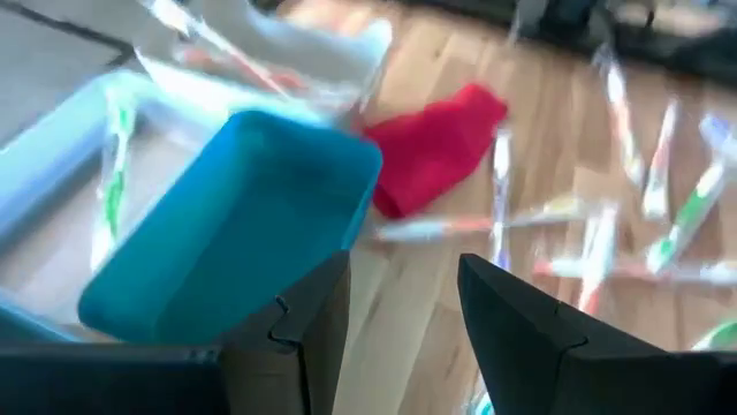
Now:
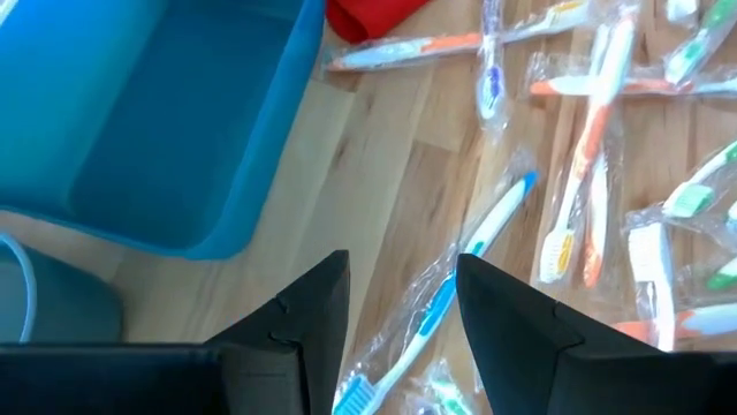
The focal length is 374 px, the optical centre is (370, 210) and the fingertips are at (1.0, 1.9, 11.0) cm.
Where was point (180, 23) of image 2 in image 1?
[263, 191]
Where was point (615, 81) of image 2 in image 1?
[604, 264]
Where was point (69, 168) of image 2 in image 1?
[163, 298]
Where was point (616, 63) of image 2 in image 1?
[604, 250]
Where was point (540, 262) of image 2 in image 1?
out of view
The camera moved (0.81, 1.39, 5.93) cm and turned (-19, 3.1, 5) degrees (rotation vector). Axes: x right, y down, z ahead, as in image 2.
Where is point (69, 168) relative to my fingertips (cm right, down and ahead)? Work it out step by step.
In image 1: (163, 298)
Lens distortion: small
Without the rotation = (163, 298) rotated by (19, -3.1, -5) degrees = (146, 192)
Disparity in x = 146 − 69 = 77 px
Pixels from centre = 146 − 370 = -224 px
Depth = (focal length × move right − pixels from centre × move ahead) / disparity = (374 × 0.81 − (-224) × 5.93) / 77 = (302.94 − (-1328.32)) / 77 = 1631.26 / 77 = 21.2 cm
Right of the camera ≈ -17.3 cm
Down from the camera ≈ -2.4 cm
From the fingertips = (right, down, depth) − fingertips = (-17.3, -2.4, 21.2) − (1.0, 1.9, 11.0) = (-18.3, -4.3, 10.2) cm
Would the fingertips close on that exact spot? no
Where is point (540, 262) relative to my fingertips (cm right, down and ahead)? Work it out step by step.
In image 1: out of view, so can't triangulate
Depth by eye ≈ 21.6 cm
Right of the camera = (x − centre x) × depth / focal length = (540 − 370) × 21.6 / 374 = 9.8 cm
Down from the camera = (y − centre y) × depth / focal length = (262 − 210) × 21.6 / 374 = 3.0 cm
From the fingertips = (right, down, depth) − fingertips = (9.8, 3.0, 21.6) − (1.0, 1.9, 11.0) = (8.8, 1.1, 10.6) cm
Would the fingertips close on that exact spot? no
